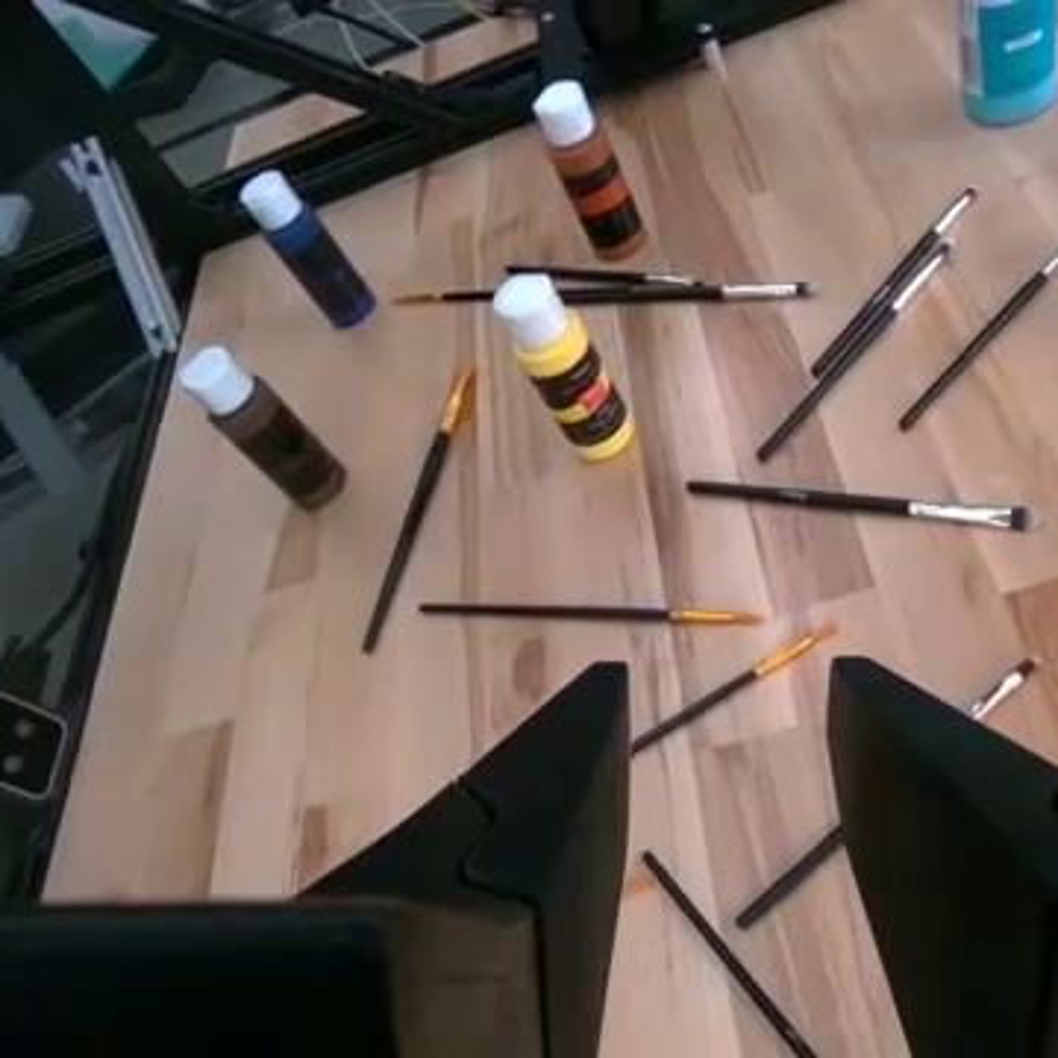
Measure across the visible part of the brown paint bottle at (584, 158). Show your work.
Real span ≈ 10.2 cm
Edge pixels: (554, 83), (624, 258)
Span in pixels = √((624 − 554)² + (258 − 83)²) = 188 px
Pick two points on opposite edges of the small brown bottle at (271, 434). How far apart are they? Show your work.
Real span ≈ 10.2 cm
Edge pixels: (195, 358), (334, 497)
Span in pixels = √((334 − 195)² + (497 − 358)²) = 197 px
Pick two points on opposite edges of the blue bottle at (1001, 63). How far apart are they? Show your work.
Real span ≈ 4.8 cm
Edge pixels: (962, 63), (1056, 63)
Span in pixels = 1056 − 962 = 94 px
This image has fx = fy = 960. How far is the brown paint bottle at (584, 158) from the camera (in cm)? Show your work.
Depth = focal length × real span / span in pixels = 960 × 10.2 / 188 = 52.1 cm
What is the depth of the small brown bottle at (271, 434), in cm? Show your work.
Depth = focal length × real span / span in pixels = 960 × 10.2 / 197 = 49.7 cm
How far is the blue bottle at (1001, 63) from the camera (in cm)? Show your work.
Depth = focal length × real span / span in pixels = 960 × 4.8 / 94 = 49.0 cm
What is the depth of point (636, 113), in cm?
64.6
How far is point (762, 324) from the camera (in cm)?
49.2
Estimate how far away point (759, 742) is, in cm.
36.6
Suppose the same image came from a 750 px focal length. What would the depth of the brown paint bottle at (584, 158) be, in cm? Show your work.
Depth = focal length × real span / span in pixels = 750 × 10.2 / 188 = 40.7 cm
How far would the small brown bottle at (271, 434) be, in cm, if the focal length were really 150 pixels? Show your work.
Depth = focal length × real span / span in pixels = 150 × 10.2 / 197 = 7.8 cm
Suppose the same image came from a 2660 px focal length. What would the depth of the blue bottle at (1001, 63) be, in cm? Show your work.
Depth = focal length × real span / span in pixels = 2660 × 4.8 / 94 = 135.8 cm
